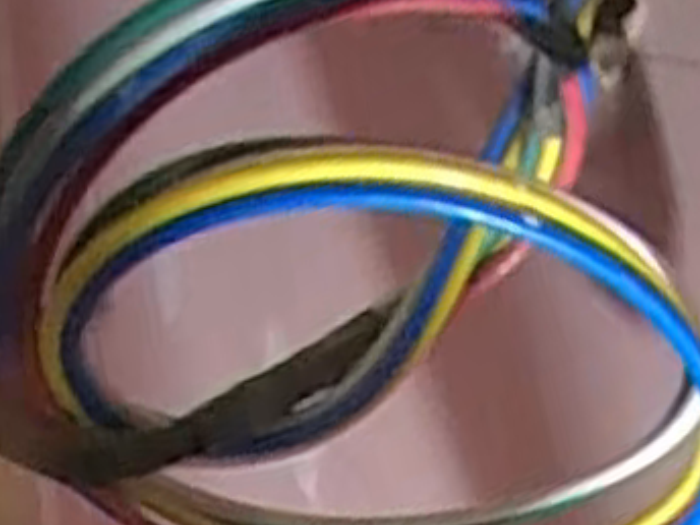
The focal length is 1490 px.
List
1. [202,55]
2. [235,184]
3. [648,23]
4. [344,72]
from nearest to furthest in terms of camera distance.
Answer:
[235,184] → [202,55] → [648,23] → [344,72]

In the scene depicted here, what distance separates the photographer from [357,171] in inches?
7.74

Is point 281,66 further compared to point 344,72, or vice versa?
point 344,72

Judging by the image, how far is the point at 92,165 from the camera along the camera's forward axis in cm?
22.8

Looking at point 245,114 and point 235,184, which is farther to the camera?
point 245,114

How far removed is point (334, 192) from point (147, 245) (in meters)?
0.032

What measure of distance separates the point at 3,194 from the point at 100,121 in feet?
0.065

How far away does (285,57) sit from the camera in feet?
0.762

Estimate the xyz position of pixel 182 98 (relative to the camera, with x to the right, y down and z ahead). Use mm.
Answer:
(-25, -24, 223)

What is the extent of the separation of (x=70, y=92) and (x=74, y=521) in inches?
63.28

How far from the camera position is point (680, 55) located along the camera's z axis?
266mm

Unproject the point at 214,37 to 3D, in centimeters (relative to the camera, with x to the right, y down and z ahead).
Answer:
(-2.0, -3.3, 22.1)

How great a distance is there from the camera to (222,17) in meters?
0.216

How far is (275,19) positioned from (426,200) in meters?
0.044

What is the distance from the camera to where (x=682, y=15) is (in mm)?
265

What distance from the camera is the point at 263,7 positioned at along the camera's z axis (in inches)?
8.59

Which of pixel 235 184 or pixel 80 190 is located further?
pixel 80 190

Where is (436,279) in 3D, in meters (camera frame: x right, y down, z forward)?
(0.017, 0.003, 0.295)

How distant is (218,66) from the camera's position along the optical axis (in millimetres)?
222

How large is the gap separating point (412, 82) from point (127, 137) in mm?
170

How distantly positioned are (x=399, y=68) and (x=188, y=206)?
181 millimetres

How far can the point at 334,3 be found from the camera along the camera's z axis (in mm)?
221

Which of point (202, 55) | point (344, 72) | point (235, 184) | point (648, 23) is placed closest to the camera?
point (235, 184)
